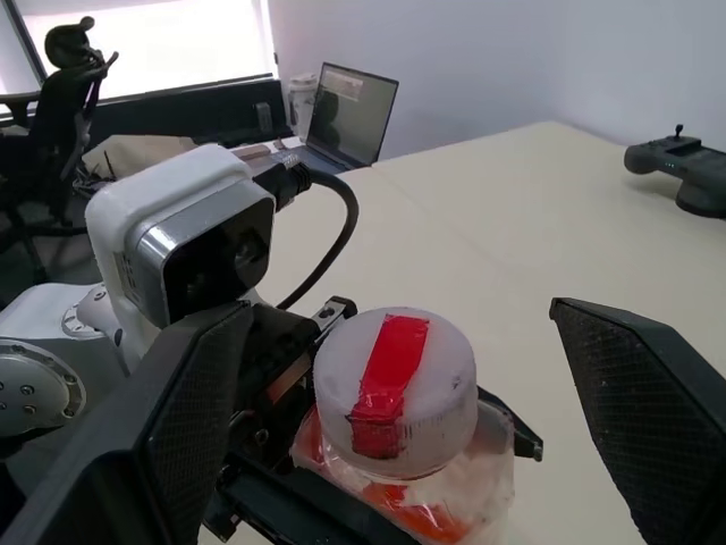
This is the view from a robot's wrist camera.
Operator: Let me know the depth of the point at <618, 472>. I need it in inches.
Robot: 3.1 in
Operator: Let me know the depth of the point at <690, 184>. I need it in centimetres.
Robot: 52.1 cm
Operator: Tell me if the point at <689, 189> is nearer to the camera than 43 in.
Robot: yes
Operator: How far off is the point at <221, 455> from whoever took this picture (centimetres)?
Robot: 8.0 cm
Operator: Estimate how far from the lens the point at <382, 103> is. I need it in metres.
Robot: 0.958 m
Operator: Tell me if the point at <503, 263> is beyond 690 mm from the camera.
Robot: no
